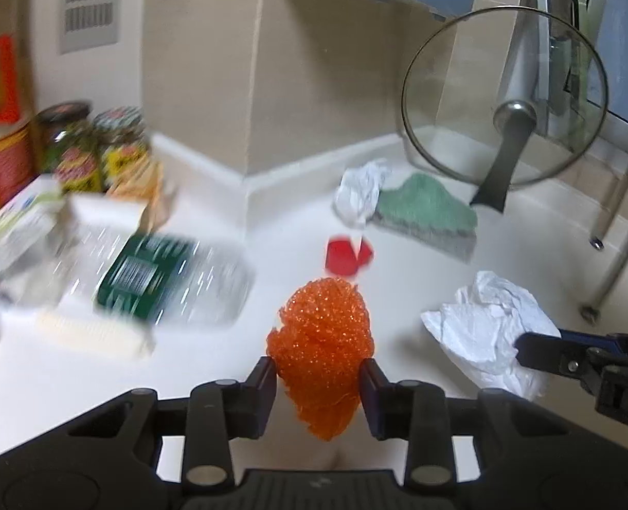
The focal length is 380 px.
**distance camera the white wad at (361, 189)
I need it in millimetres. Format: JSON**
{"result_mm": 401}

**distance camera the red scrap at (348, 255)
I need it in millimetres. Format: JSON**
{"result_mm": 353}

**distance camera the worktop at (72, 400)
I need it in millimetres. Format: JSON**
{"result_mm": 210}

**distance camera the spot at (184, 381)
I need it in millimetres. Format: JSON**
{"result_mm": 242}

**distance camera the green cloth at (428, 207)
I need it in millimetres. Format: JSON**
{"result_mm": 412}

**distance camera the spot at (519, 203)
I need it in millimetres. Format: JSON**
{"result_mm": 579}

